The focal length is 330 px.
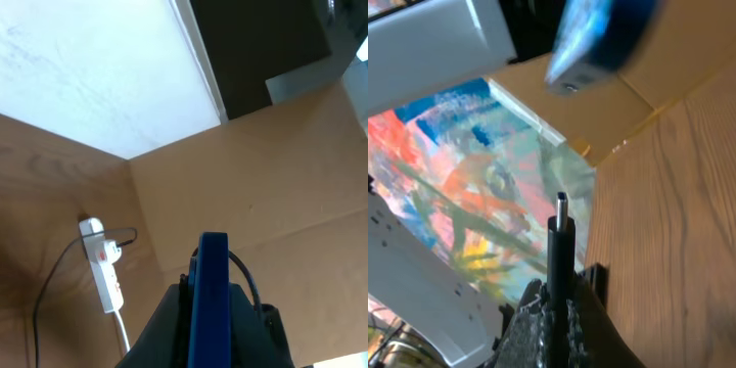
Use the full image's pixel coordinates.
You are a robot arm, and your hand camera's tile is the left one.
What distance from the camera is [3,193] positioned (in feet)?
1.826

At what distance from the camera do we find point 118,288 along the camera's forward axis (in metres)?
0.763

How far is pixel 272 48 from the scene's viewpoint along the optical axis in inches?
34.91

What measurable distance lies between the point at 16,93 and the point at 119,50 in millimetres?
193

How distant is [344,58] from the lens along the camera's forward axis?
105.0cm

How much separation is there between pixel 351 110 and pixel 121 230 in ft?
2.593

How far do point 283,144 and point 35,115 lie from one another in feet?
2.371

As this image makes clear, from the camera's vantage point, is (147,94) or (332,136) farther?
(332,136)

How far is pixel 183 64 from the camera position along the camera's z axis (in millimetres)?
614

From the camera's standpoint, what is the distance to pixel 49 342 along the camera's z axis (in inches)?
21.26

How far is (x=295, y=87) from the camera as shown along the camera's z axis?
109.4 centimetres

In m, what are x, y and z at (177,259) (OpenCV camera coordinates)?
(-0.020, 0.253, 1.124)

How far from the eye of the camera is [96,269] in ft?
2.391

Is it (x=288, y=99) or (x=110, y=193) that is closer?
(x=110, y=193)

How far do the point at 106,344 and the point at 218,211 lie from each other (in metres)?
0.546

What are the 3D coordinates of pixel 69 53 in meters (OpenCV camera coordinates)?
(-0.165, -0.188, 0.489)

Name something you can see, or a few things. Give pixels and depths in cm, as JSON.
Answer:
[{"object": "phone", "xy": [212, 297], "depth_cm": 7.4}]
